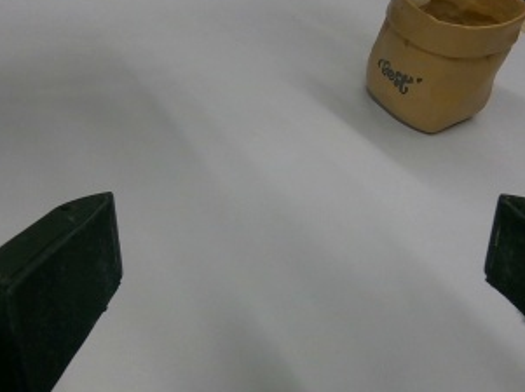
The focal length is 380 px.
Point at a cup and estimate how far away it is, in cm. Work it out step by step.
Location: (443, 53)
Edge pixels: (382, 23), (495, 74)
Span in the image = sqrt((495 - 382)**2 + (74 - 23)**2) = 124 px
True span ~ 7.6 cm
Distance = focal length * true span / span in the image = 380 * 7.6 / 124 = 23.3 cm
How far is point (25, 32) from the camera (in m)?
0.368
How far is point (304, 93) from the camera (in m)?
0.292
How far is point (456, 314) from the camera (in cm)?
17.4
